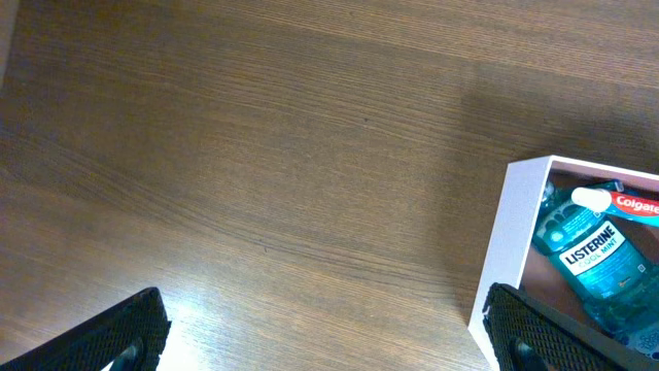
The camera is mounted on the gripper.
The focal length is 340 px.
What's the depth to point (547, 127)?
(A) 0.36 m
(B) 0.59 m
A
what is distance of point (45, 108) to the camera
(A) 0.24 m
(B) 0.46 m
B
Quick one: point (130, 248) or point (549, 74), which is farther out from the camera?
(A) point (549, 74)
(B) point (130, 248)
B
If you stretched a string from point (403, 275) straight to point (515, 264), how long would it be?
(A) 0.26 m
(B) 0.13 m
B
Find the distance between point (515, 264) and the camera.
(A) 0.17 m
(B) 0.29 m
B
